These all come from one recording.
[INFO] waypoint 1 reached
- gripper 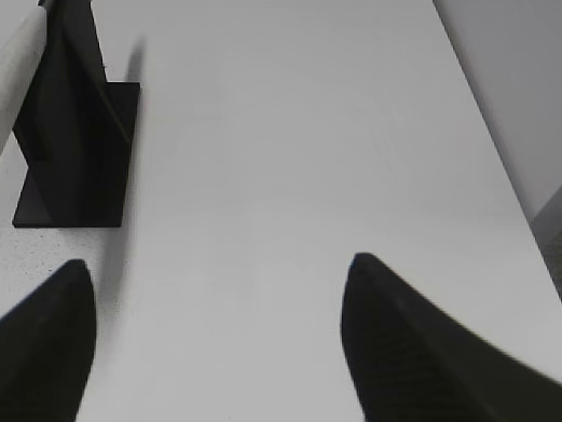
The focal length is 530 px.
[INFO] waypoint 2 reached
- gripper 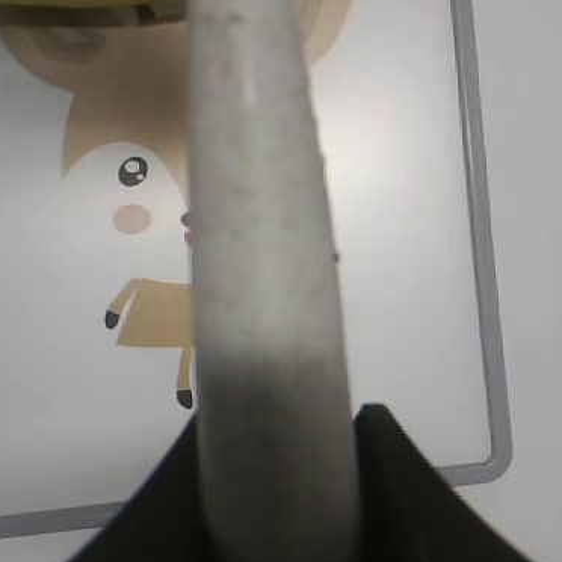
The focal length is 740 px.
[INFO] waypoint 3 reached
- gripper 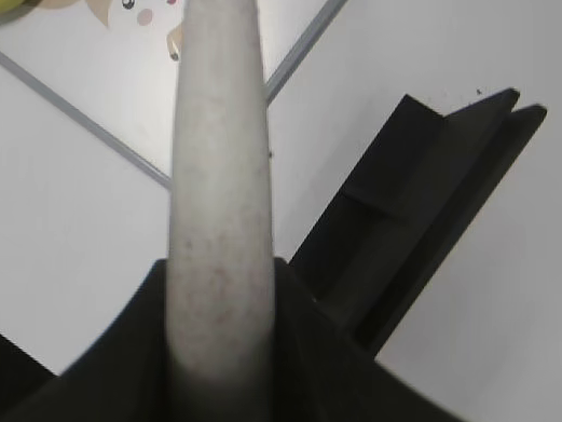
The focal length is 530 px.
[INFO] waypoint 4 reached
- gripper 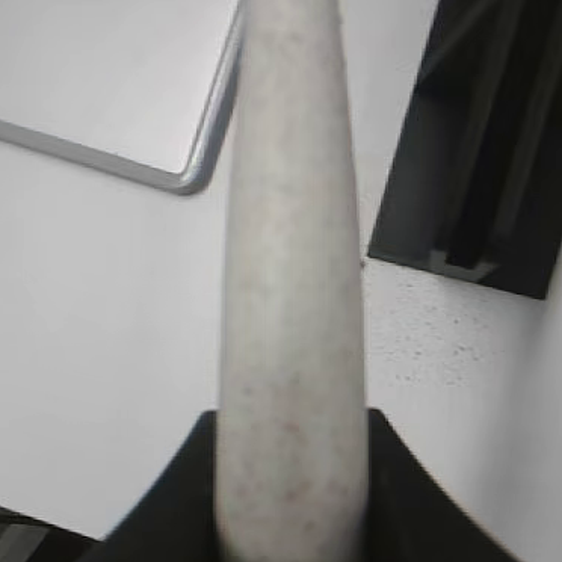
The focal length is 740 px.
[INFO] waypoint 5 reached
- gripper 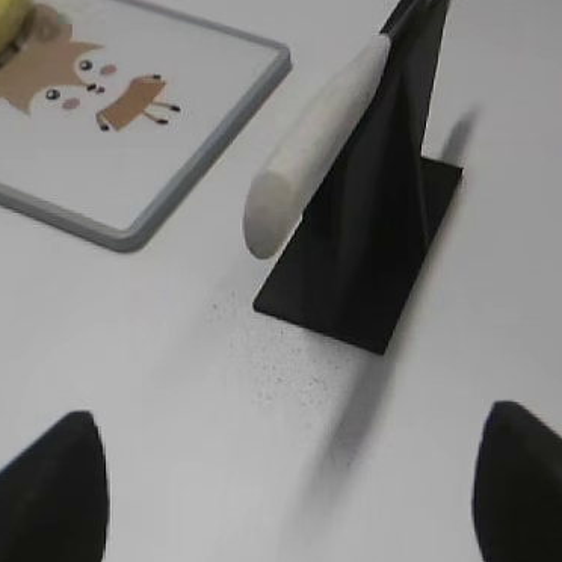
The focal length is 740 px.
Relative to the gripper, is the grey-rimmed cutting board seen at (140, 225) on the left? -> Yep
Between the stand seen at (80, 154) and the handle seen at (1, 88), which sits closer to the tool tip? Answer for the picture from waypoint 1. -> handle
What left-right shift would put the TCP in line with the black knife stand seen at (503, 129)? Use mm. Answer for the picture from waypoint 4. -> right 61
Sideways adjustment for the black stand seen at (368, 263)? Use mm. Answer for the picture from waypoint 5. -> right 46
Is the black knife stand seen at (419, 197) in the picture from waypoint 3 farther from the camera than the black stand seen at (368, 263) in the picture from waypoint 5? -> Nope
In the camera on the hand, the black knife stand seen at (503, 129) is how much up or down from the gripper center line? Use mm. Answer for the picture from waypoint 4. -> up 33
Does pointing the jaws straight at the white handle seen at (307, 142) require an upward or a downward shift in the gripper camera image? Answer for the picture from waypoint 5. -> up
